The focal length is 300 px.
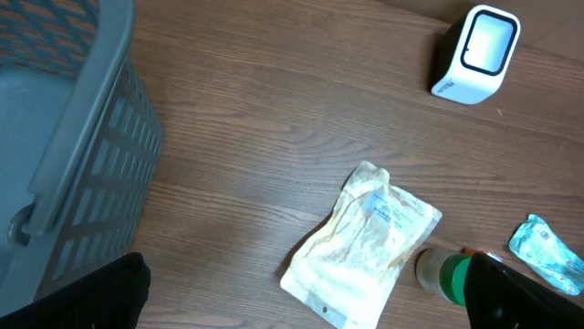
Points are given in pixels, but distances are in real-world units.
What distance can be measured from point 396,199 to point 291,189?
15.5cm

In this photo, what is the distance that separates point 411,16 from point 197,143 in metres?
0.421

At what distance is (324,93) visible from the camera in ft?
1.547

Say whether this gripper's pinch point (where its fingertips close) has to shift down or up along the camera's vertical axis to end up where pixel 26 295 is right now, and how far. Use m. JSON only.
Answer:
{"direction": "down", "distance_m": 0.035}

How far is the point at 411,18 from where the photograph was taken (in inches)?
20.21

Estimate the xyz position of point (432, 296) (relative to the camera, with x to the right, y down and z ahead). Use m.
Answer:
(0.215, 0.201, 0.452)

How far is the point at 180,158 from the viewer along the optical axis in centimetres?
42.5

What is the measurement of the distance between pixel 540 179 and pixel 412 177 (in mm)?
241

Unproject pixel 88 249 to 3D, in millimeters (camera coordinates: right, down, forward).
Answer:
(-169, 69, 243)

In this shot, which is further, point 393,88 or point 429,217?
point 393,88

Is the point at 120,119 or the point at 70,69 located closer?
the point at 120,119

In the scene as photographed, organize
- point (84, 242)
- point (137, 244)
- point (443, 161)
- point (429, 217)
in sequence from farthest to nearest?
point (443, 161)
point (429, 217)
point (137, 244)
point (84, 242)

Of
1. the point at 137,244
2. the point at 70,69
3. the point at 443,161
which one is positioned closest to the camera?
the point at 70,69

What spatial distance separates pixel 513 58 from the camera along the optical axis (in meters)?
0.534

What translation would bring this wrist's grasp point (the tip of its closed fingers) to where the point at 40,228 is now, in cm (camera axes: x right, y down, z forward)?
(-12.4, -0.2, 5.0)

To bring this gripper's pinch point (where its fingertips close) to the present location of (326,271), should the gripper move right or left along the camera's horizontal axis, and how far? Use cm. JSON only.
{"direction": "right", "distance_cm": 4.7}

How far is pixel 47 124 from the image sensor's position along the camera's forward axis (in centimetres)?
38.4

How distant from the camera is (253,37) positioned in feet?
1.532

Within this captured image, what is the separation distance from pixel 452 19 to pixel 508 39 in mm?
109

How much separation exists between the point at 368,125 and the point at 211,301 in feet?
1.144

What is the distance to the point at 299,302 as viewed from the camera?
422 mm

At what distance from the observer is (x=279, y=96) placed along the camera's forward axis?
46.0cm

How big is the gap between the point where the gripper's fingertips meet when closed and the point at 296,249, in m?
0.347

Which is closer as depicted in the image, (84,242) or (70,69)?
(84,242)

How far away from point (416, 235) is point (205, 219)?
304mm

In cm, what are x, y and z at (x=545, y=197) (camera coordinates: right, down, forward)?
(43.5, 5.6, 50.5)

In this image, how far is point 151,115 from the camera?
12.66 inches
